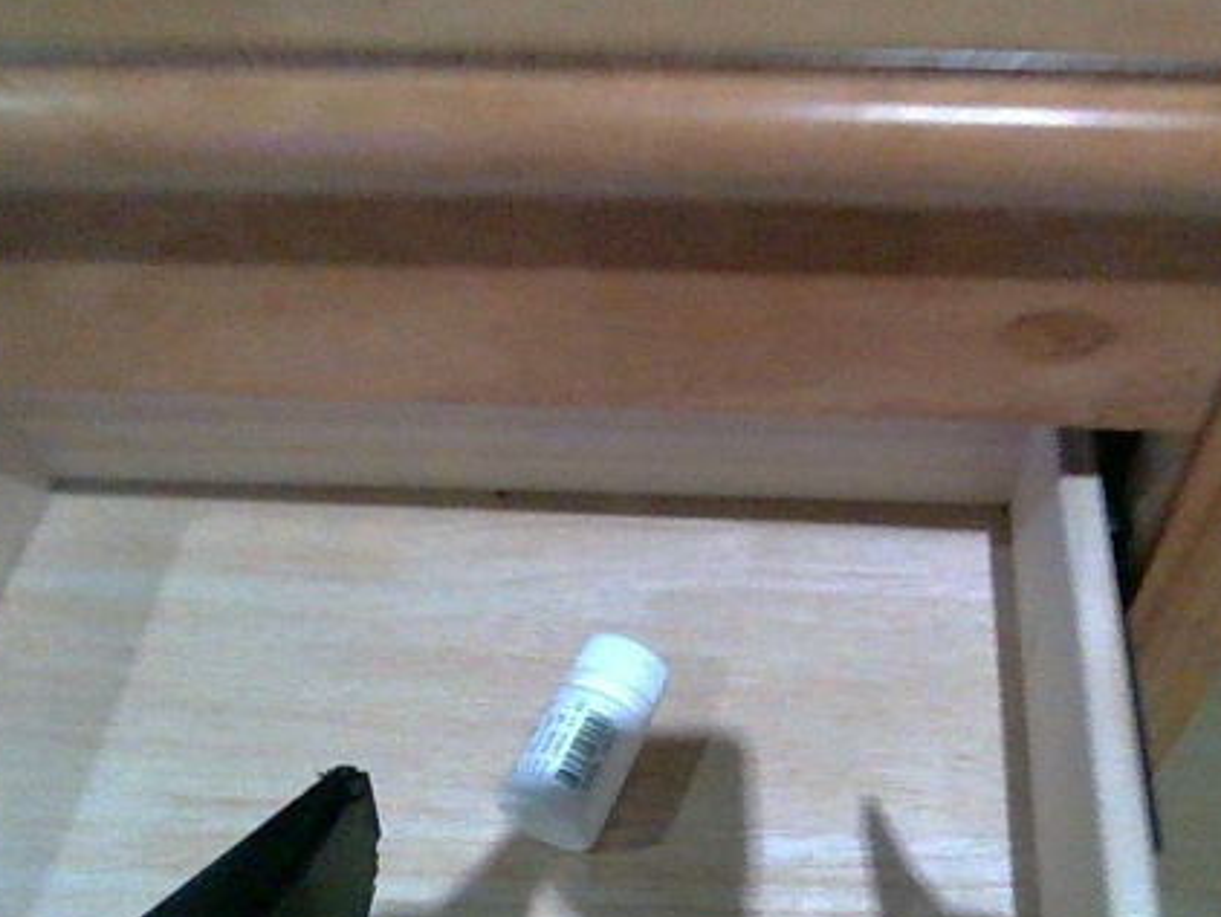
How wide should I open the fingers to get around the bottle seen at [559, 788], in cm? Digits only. 2.7
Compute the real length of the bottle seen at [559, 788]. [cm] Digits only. 6.0
